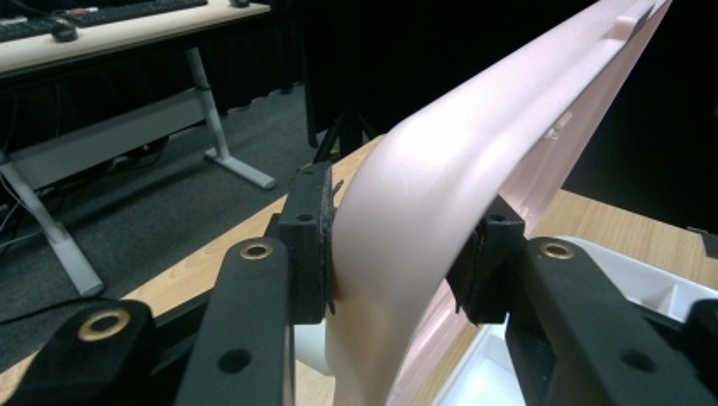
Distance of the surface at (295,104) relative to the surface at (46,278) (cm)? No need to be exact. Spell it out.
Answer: one hundred sixty-three centimetres
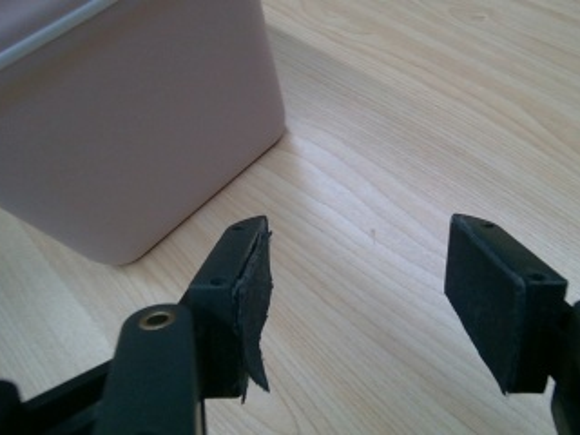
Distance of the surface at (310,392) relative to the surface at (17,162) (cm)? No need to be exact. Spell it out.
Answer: sixteen centimetres
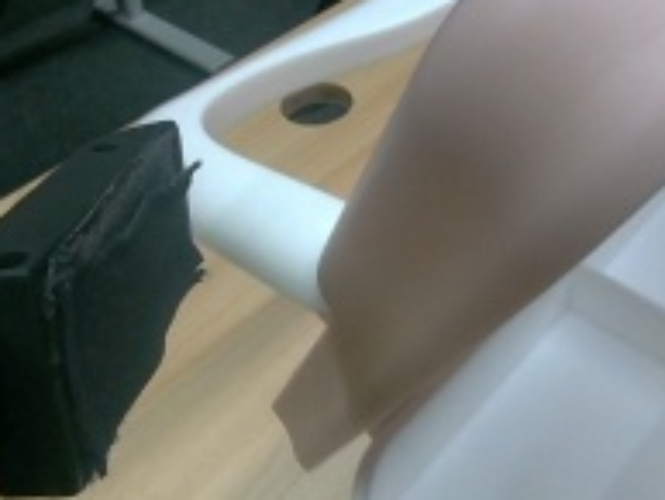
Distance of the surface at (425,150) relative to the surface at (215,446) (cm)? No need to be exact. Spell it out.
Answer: twenty-eight centimetres
